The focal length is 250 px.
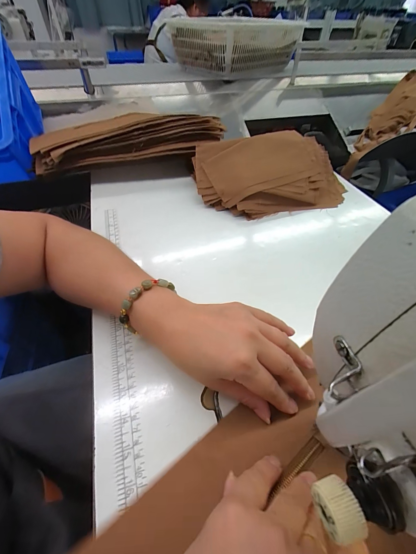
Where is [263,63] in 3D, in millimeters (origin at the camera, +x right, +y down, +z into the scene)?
(198, -755, 867)

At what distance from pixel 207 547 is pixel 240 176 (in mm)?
447

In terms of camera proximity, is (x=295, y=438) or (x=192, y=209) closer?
(x=295, y=438)

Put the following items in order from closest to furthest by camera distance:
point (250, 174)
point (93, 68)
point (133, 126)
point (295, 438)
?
point (295, 438)
point (250, 174)
point (133, 126)
point (93, 68)

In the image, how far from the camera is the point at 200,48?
777 mm

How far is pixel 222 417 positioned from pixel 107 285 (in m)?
0.176

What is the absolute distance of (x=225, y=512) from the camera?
0.440 feet

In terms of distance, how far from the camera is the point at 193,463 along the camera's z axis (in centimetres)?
20.9

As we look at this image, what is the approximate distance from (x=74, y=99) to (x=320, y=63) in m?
0.908

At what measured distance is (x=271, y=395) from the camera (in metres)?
0.210

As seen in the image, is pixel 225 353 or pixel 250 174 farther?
pixel 250 174

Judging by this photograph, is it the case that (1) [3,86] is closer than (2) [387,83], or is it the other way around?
(1) [3,86]

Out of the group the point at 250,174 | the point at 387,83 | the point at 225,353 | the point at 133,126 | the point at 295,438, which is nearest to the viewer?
the point at 225,353

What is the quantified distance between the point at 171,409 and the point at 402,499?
18.3 cm

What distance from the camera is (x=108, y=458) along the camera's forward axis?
21.1 cm

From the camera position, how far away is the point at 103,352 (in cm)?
27.6

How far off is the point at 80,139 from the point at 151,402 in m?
0.492

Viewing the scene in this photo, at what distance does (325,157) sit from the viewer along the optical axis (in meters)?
0.490

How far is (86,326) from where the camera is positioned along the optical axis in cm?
97.5

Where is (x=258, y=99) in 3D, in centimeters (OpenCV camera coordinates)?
(17.5, -61.1, 84.2)

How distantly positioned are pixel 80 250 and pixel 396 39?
8.029ft

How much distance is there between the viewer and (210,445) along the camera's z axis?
0.711 feet

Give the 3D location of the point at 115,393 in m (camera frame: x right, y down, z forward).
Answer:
(-0.092, 0.117, 0.246)
